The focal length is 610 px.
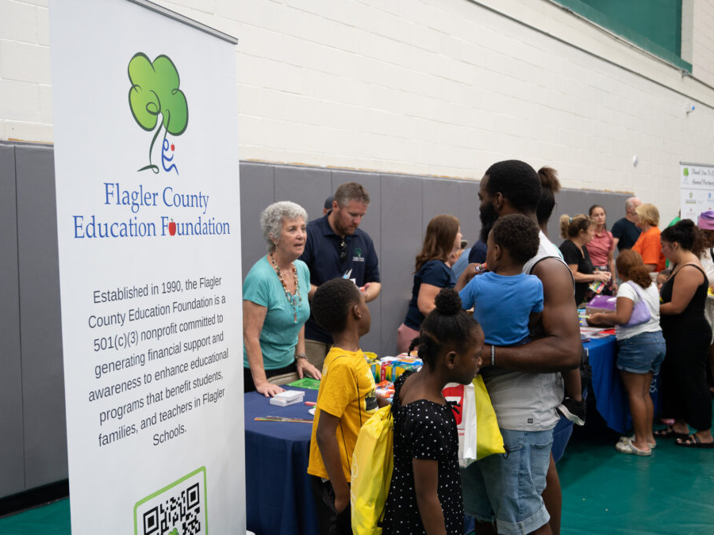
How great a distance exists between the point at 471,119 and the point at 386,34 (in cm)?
144

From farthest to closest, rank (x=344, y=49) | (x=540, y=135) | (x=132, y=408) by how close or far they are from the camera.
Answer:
(x=540, y=135) → (x=344, y=49) → (x=132, y=408)

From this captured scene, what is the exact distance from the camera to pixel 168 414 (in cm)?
167

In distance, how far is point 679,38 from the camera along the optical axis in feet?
34.7

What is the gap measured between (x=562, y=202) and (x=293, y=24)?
14.4 ft

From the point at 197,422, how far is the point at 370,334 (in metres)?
3.26

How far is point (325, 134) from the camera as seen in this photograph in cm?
464

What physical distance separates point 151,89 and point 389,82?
3849mm

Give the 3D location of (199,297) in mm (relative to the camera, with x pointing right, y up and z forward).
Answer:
(-467, -89, 1797)

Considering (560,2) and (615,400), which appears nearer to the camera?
(615,400)

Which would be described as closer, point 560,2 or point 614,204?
point 560,2

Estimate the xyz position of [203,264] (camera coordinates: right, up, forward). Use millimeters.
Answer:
(-460, 9, 1815)

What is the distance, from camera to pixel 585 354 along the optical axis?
86.1 inches

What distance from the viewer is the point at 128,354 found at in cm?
150

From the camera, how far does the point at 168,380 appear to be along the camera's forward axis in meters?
1.66

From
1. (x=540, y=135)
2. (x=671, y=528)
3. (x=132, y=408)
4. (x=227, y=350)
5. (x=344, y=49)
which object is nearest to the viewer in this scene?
(x=132, y=408)

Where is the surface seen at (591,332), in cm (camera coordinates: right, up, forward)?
(164, -45, 423)

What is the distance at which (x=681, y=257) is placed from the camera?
154 inches

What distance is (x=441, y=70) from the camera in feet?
18.7

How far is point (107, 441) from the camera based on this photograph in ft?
4.74

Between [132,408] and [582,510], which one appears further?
[582,510]

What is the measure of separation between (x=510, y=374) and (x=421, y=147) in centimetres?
393

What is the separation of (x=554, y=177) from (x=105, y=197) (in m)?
2.35
